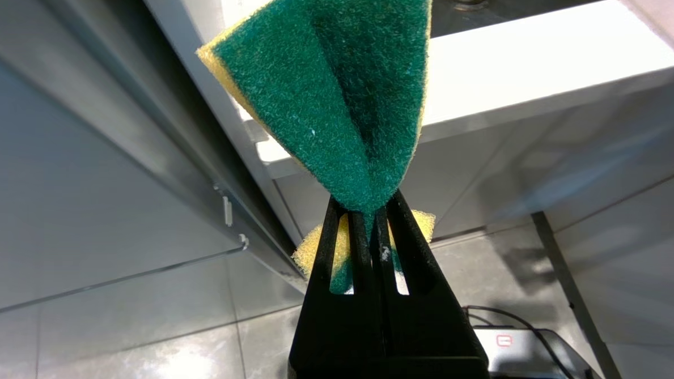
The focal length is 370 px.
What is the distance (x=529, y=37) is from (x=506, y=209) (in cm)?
60.1

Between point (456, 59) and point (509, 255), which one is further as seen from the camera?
point (509, 255)

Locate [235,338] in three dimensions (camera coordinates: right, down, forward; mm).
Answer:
(-297, 436, 1060)

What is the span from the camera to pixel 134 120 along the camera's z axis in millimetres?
216

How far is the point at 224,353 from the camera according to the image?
1046 millimetres

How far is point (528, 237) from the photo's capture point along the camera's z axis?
108.4 cm

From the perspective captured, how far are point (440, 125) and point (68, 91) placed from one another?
0.305 m

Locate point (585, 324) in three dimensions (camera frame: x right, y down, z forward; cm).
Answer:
(67.3, 36.5, 98.2)

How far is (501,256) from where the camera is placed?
1067 millimetres

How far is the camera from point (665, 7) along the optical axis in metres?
0.407

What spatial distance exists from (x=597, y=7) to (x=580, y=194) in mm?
614

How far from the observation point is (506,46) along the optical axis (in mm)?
396

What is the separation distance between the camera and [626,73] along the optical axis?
1.231 ft

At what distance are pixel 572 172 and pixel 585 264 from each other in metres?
0.355

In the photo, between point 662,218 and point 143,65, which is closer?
point 143,65

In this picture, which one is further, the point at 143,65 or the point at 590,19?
the point at 590,19

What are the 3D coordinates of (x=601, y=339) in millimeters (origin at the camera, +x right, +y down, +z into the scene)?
(697, 395, 957)

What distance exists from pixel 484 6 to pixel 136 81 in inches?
27.53

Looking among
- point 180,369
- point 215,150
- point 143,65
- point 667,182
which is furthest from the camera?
point 180,369

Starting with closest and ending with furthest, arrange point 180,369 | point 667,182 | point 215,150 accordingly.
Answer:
point 215,150
point 667,182
point 180,369

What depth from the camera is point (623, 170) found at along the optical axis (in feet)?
2.488

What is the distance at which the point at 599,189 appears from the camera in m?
0.834

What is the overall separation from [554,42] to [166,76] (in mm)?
387
